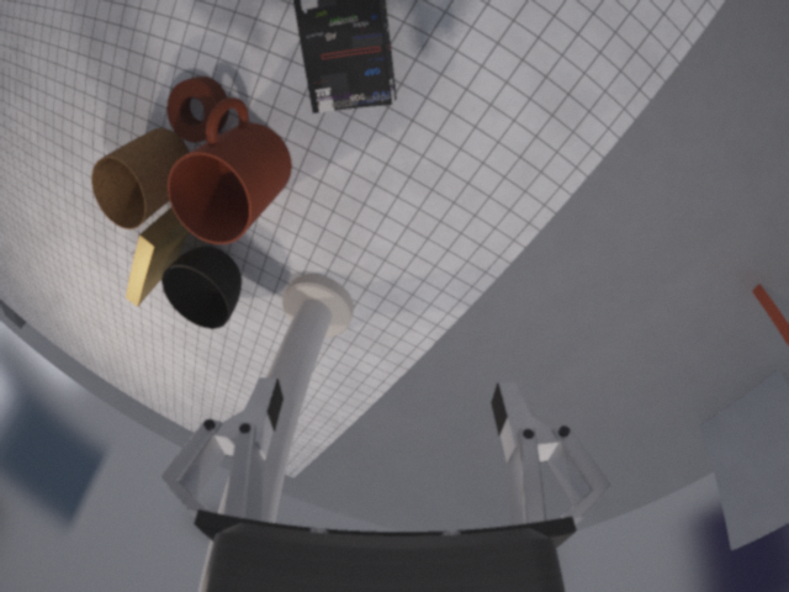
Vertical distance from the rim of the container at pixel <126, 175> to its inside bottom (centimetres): 8.3 cm
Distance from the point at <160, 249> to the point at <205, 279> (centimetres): 12.3 cm
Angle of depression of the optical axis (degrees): 49°
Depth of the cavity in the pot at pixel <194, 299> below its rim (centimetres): 5.4 cm
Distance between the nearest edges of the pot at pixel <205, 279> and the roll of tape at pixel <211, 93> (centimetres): 13.6 cm
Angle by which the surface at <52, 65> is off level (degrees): 0°
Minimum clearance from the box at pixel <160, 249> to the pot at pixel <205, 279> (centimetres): 0.6 cm
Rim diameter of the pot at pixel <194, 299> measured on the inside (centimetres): 9.9 cm
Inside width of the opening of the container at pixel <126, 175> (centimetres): 8.2 cm
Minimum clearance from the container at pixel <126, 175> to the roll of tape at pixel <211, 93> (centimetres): 1.5 cm
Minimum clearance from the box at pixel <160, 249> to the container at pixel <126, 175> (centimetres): 0.7 cm
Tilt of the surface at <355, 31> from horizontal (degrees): 0°
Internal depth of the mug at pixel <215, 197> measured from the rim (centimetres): 8.4 cm
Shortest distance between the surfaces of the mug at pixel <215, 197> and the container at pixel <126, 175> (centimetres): 3.8 cm
